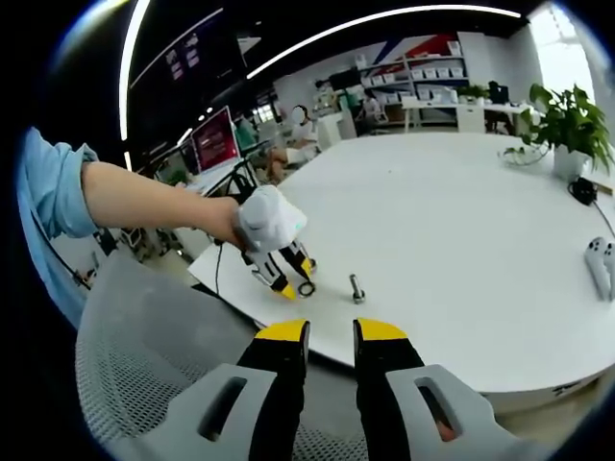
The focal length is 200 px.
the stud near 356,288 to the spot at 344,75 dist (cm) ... 441.6
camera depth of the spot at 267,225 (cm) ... 21.1
